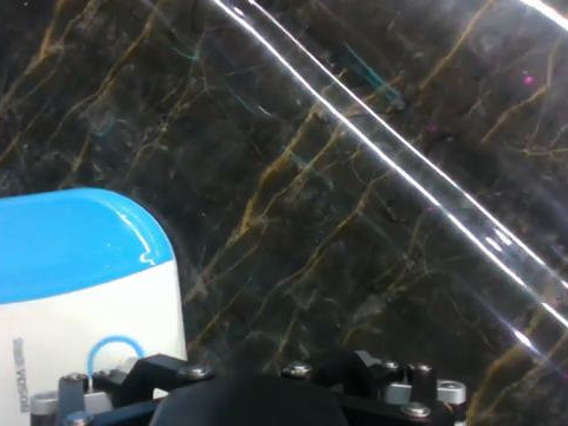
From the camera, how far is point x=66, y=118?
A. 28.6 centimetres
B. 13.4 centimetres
A
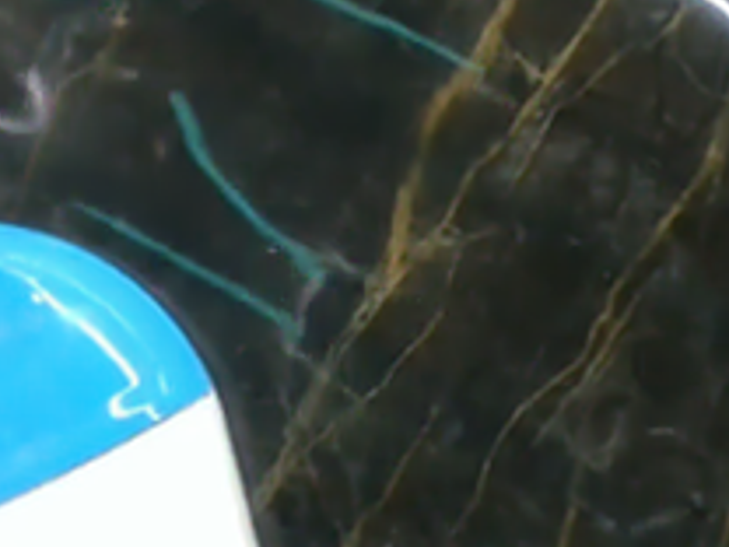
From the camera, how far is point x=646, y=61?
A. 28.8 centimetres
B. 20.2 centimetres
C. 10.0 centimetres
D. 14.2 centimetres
A
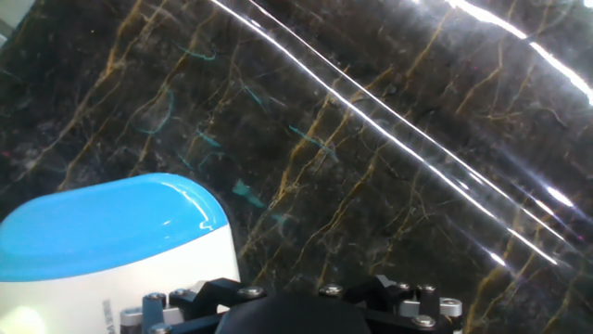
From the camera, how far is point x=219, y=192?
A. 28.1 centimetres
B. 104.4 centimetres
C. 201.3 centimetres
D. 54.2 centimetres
A
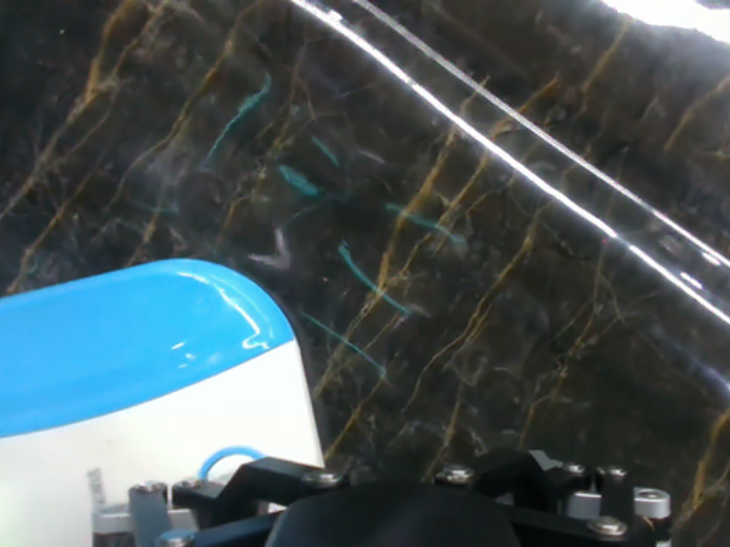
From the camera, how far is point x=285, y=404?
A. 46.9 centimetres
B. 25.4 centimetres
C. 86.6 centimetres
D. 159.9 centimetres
B
